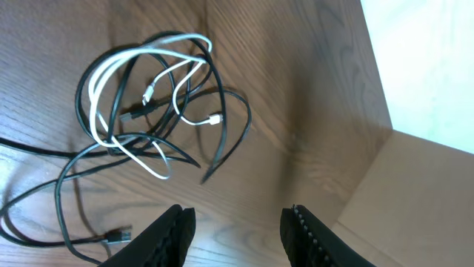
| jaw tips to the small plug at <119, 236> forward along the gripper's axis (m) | 0.17 |
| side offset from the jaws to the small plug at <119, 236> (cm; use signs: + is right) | -17 |
